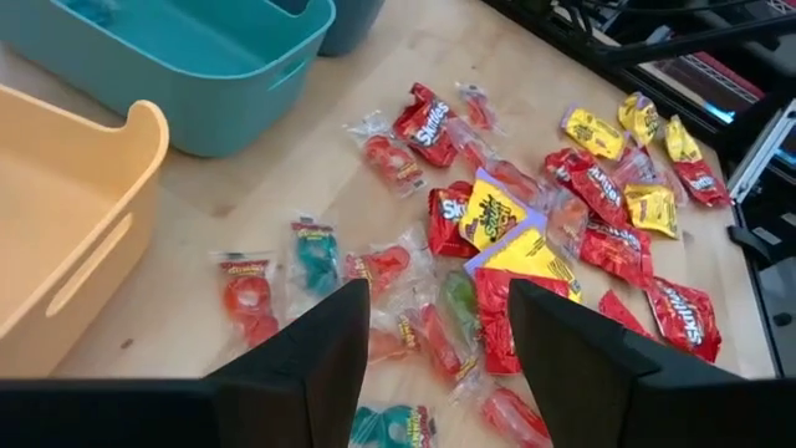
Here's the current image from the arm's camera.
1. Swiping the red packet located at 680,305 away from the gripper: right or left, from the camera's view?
Right
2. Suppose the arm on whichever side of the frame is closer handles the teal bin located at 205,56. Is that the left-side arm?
Yes
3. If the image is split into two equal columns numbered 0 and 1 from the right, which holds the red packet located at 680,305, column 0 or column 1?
Column 0
